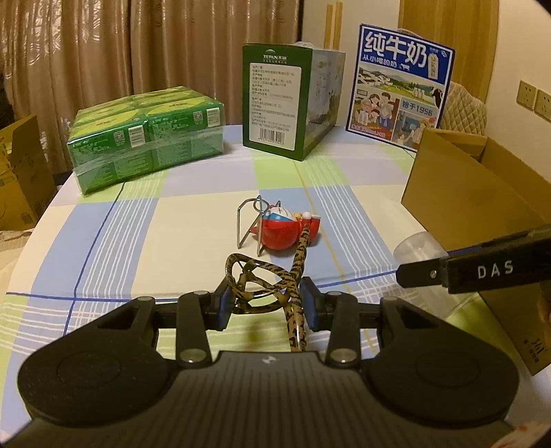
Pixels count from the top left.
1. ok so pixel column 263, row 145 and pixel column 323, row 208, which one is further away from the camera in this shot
pixel column 263, row 145
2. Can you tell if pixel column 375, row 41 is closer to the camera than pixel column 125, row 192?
nope
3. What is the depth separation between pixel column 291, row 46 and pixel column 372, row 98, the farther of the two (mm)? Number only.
188
